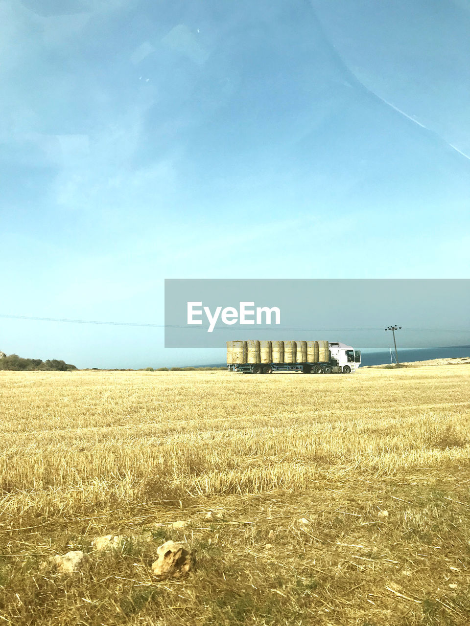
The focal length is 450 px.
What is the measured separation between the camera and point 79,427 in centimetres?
1527

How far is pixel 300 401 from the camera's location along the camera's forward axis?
2233 centimetres

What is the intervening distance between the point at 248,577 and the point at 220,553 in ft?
1.87

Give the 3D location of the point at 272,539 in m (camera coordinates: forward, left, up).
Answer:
(5.04, -0.42, -2.53)

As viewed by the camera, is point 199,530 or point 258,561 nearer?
point 258,561

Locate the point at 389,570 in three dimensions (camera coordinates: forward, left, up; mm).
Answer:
(4262, -1458, -2433)

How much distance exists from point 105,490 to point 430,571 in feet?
14.9

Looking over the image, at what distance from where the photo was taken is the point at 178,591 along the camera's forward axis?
13.0ft

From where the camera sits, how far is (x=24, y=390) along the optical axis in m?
25.9

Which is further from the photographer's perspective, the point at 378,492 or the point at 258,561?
the point at 378,492

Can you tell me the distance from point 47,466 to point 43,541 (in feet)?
11.4

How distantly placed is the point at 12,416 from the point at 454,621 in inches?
655

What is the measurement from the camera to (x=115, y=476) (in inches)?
312

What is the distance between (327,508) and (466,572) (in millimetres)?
2021

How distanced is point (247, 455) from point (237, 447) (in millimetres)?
563

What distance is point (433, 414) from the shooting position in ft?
52.1

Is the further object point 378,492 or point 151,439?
point 151,439

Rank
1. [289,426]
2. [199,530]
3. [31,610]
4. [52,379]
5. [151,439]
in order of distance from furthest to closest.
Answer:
[52,379] > [289,426] > [151,439] > [199,530] > [31,610]

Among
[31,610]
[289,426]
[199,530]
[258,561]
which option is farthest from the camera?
[289,426]

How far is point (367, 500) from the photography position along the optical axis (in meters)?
6.37

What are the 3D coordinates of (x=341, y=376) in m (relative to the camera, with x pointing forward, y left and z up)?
(42.56, -10.09, -5.98)

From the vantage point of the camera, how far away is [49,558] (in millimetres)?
4621

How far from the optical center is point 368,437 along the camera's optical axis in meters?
10.9
